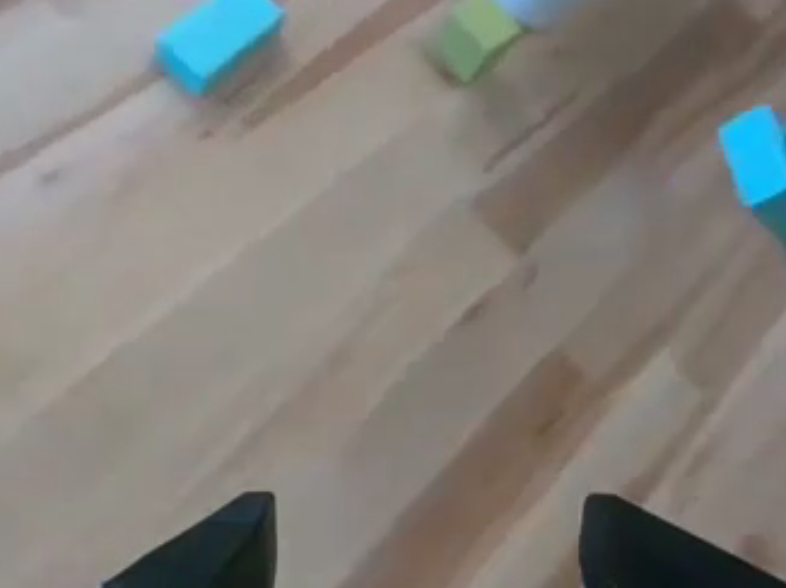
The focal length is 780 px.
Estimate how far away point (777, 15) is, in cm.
53.7
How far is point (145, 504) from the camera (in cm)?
31.6
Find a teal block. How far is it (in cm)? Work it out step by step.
Pixel: (218, 32)
Endpoints: (197, 7), (240, 62)
Span in pixels = √((240 − 197)² + (62 − 7)²) = 70 px
Actual span ≈ 3.3 cm
Distance = focal length × actual span ÷ span in pixels = 780 × 3.3 ÷ 70 = 36.8 cm
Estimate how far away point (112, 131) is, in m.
0.352
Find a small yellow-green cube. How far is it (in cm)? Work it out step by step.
Pixel: (481, 30)
Endpoints: (444, 65), (500, 8)
Span in pixels = √((500 − 444)² + (65 − 8)²) = 80 px
Actual span ≈ 4.0 cm
Distance = focal length × actual span ÷ span in pixels = 780 × 4.0 ÷ 80 = 39.0 cm
